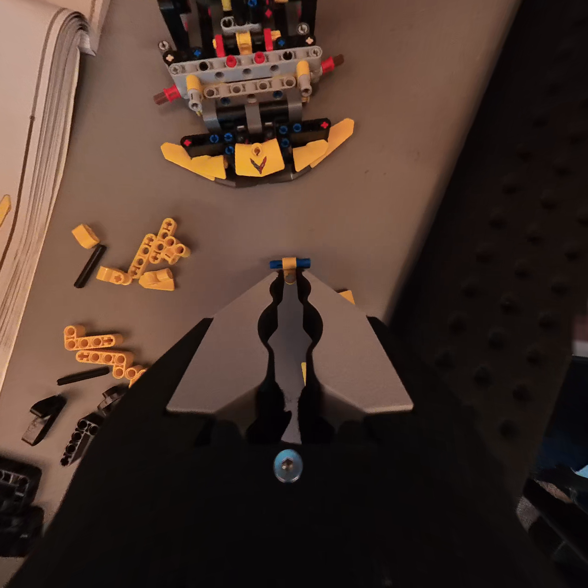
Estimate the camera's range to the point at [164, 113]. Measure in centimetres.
about 16.7 centimeters
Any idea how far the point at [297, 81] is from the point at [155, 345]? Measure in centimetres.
about 18.9 centimeters
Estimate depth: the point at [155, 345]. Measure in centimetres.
about 16.2 centimeters
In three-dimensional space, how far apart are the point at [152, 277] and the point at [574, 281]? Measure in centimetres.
about 25.0 centimeters
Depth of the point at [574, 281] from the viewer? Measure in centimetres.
about 14.1 centimeters
